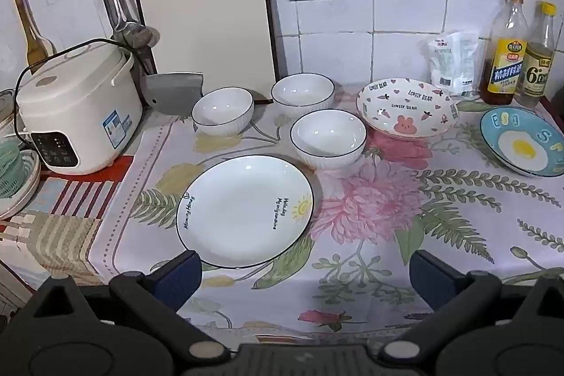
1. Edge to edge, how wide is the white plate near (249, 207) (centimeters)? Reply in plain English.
20.5 cm or so.
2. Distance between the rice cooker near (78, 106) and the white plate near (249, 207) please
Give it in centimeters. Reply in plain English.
Best guess: 35.5 cm.
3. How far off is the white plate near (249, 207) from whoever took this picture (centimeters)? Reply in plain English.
50.3 cm.
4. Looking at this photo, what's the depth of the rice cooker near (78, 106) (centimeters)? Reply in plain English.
I'd estimate 48.0 cm.
